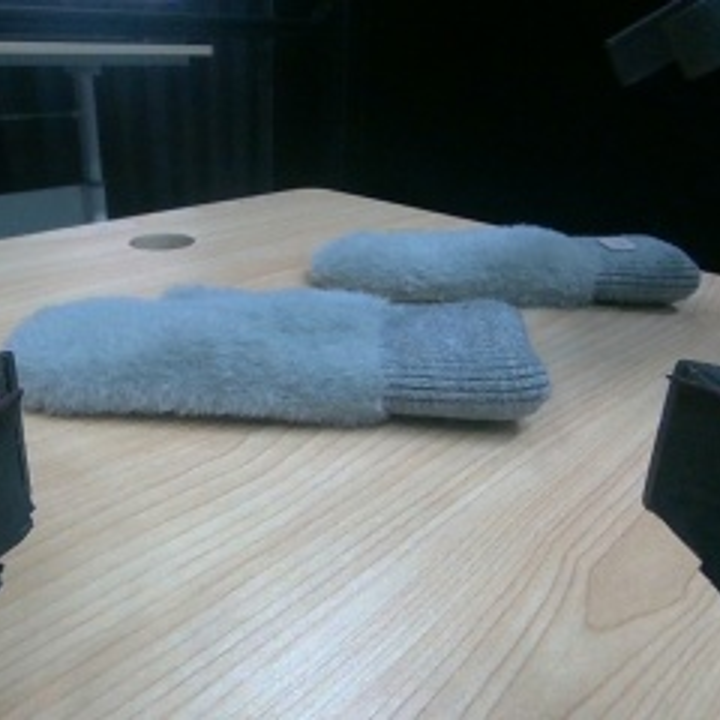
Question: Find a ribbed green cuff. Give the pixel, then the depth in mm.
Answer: No ribbed green cuff in view, so I can't say.

